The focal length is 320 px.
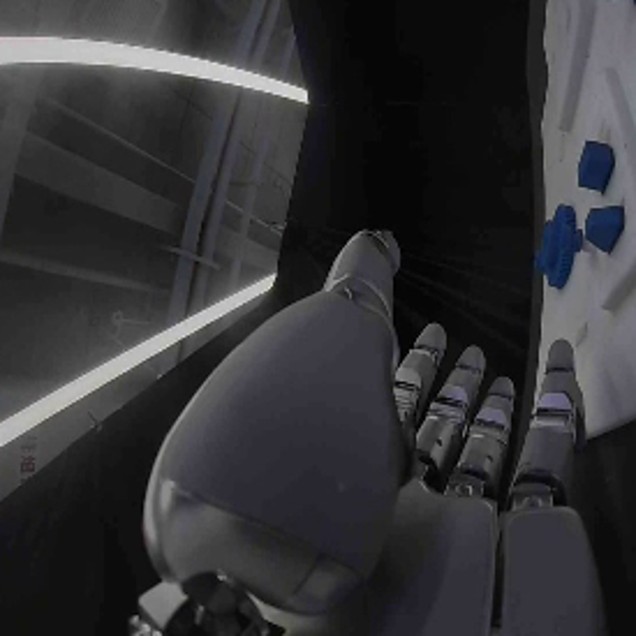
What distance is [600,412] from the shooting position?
0.407 ft

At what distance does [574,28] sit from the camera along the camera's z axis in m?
0.147

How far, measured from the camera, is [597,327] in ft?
0.465

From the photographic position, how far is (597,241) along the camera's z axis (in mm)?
117
